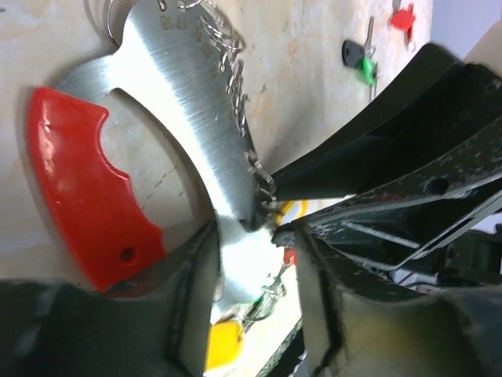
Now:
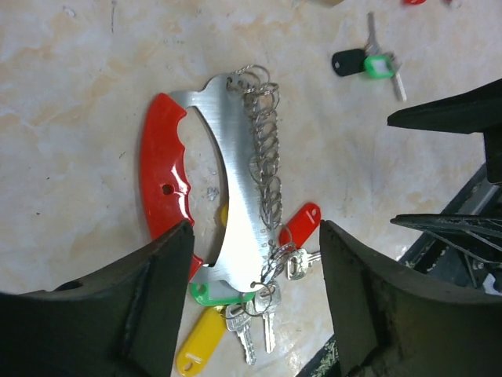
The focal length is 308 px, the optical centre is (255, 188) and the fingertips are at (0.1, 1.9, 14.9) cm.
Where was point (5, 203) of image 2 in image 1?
out of view
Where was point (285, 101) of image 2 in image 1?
[306, 66]
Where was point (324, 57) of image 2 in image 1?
[339, 38]
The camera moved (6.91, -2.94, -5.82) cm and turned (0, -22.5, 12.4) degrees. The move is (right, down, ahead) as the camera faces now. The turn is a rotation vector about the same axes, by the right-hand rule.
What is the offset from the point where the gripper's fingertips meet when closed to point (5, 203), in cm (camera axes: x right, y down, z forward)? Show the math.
In image 1: out of view, so can't triangulate
Depth by eye ≈ 14.8 cm
Right of the camera ≈ -12.2 cm
Down from the camera ≈ 0.7 cm
From the fingertips = (right, down, depth) − fingertips = (-12.2, 0.7, 14.8) − (0.1, 1.9, 14.9) = (-12.3, -1.2, -0.1) cm
Between the fingers? no
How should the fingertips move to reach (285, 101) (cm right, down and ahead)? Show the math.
In image 1: (306, 66)
Lens distortion: small
Without the rotation = (306, 66) rotated by (0, 22.5, -12.4) degrees = (411, 25)
Shift in x = 411 − 285 = 126 px
Pixels from centre = 411 − 255 = 156 px
Depth = (focal length × move right − pixels from centre × move ahead) / shift = (308 × 6.91 − 156 × (-5.82)) / 126 = (2128.28 − (-907.92)) / 126 = 3036.2 / 126 = 24.1 cm
Right of the camera = (x − centre x) × depth / focal length = (285 − 255) × 24.1 / 308 = 2.3 cm
Down from the camera = (y − centre y) × depth / focal length = (101 − 188) × 24.1 / 308 = -6.8 cm
From the fingertips = (right, down, depth) − fingertips = (2.3, -6.8, 24.1) − (0.1, 1.9, 14.9) = (2.2, -8.7, 9.2) cm
Between the fingers? no
